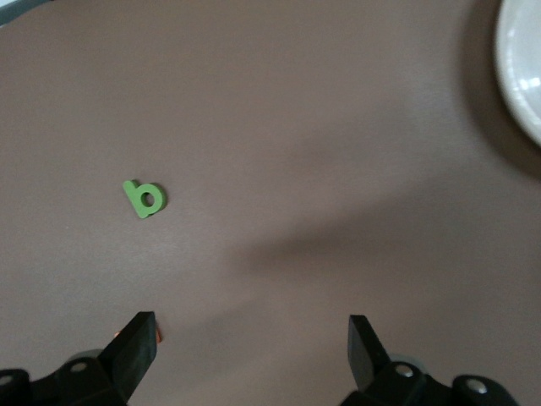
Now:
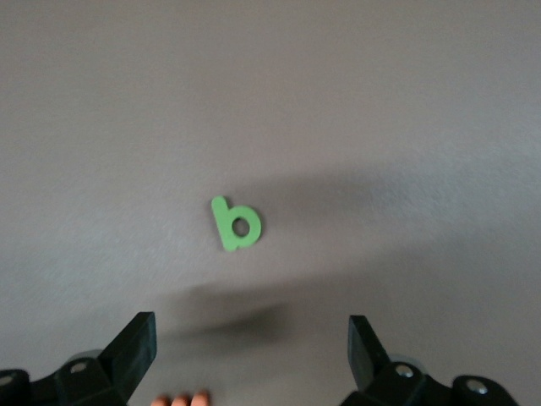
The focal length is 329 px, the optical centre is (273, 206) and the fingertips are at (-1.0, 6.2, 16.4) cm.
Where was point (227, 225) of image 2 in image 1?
[137, 199]
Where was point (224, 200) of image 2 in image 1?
[131, 182]
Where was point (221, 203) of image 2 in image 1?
[130, 184]
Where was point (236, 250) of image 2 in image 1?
[148, 217]
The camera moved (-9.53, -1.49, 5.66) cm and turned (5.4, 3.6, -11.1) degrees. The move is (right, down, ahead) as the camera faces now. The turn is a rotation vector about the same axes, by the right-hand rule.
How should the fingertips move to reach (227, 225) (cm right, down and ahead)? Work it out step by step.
Same point in image 1: (137, 199)
Lens distortion: small
With the camera's turn undone = (137, 199) rotated by (-5.4, -3.6, 11.1) degrees = (113, 201)
Disparity in x = 113 - 227 = -114 px
Pixels from centre = 113 - 273 = -160 px
Depth = (focal length * move right - pixels from centre * move ahead) / disparity = (329 * (-9.53) - (-160) * 5.66) / (-114) = (-3135.37 - (-905.6)) / (-114) = -2229.77 / (-114) = 19.6 cm
Right of the camera = (x - centre x) * depth / focal length = (227 - 273) * 19.6 / 329 = -2.7 cm
Down from the camera = (y - centre y) * depth / focal length = (225 - 206) * 19.6 / 329 = 1.1 cm
Offset = (right, down, depth) - fingertips = (-2.7, 1.1, 19.6) - (-1.0, 6.2, 16.4) = (-1.7, -5.1, 3.2) cm
Is that point where the fingertips would close? no
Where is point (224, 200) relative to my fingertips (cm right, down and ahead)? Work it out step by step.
Same point in image 1: (131, 182)
Lens distortion: small
With the camera's turn undone = (131, 182) rotated by (-5.4, -3.6, 11.1) degrees = (111, 183)
Disparity in x = 111 - 224 = -113 px
Pixels from centre = 111 - 273 = -162 px
Depth = (focal length * move right - pixels from centre * move ahead) / disparity = (329 * (-9.53) - (-162) * 5.66) / (-113) = (-3135.37 - (-916.92)) / (-113) = -2218.45 / (-113) = 19.6 cm
Right of the camera = (x - centre x) * depth / focal length = (224 - 273) * 19.6 / 329 = -2.9 cm
Down from the camera = (y - centre y) * depth / focal length = (200 - 206) * 19.6 / 329 = -0.4 cm
Offset = (right, down, depth) - fingertips = (-2.9, -0.4, 19.6) - (-1.0, 6.2, 16.4) = (-1.9, -6.6, 3.2) cm
Is that point where the fingertips would close? no
